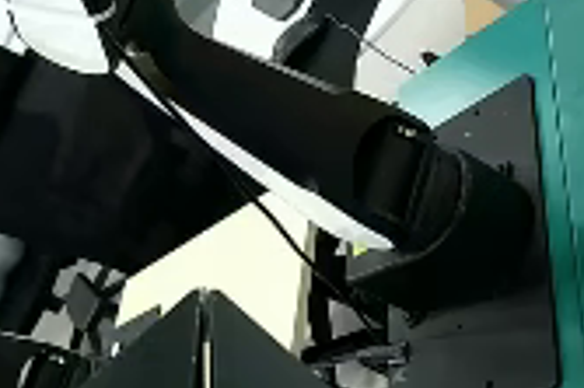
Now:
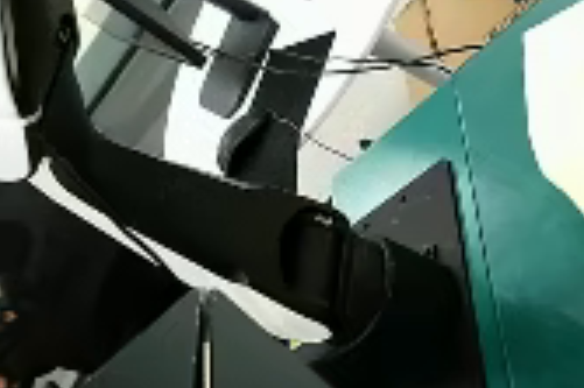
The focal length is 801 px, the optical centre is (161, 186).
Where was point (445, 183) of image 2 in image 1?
[526, 100]
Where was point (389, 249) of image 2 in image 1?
[466, 162]
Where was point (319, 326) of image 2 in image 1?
[383, 239]
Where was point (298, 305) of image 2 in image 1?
[365, 218]
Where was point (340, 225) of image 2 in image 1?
[423, 136]
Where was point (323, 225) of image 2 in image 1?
[405, 135]
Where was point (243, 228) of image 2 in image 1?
[320, 132]
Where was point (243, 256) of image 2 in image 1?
[317, 160]
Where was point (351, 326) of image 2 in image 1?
[418, 240]
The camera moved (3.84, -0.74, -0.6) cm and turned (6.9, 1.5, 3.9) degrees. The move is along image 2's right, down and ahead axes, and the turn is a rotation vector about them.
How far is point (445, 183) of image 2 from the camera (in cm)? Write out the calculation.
In image 1: (526, 100)
Lens distortion: small
With the camera's turn undone = (526, 100) rotated by (-6.9, -1.5, -3.9) degrees = (495, 174)
Shift in x = 495 - 445 = 50 px
Pixels from centre = 495 - 161 = 334 px
Depth = (focal length × move right - pixels from centre × move ahead) / shift = (801 × 3.84 - 334 × (-0.6)) / 50 = (3075.84 - (-200.4)) / 50 = 3276.24 / 50 = 65.5 cm
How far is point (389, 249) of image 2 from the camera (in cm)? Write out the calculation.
In image 1: (466, 162)
Lens distortion: small
With the camera's turn undone = (466, 162) rotated by (-6.9, -1.5, -3.9) degrees = (444, 238)
Shift in x = 444 - 389 = 55 px
Pixels from centre = 444 - 161 = 283 px
Depth = (focal length × move right - pixels from centre × move ahead) / shift = (801 × 3.84 - 283 × (-0.6)) / 55 = (3075.84 - (-169.8)) / 55 = 3245.64 / 55 = 59.0 cm
